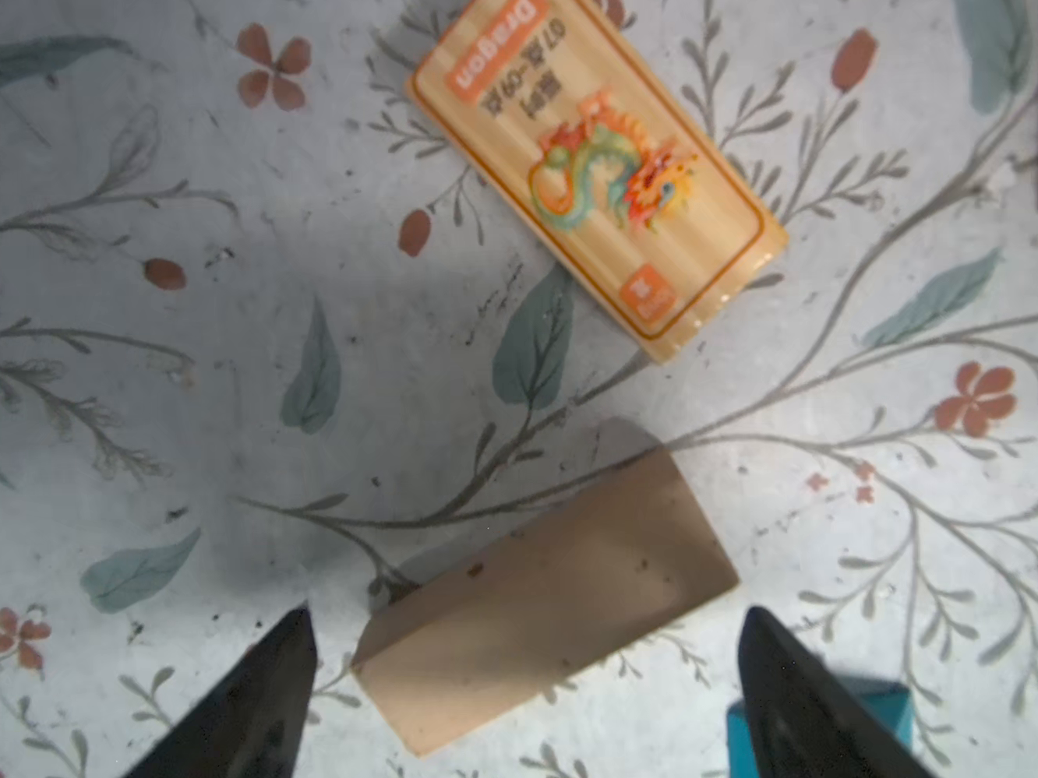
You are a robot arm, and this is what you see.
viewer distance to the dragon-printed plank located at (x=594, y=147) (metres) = 0.08
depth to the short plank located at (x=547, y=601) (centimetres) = 10
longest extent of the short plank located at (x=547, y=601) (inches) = 3
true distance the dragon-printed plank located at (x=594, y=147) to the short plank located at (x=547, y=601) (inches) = 3
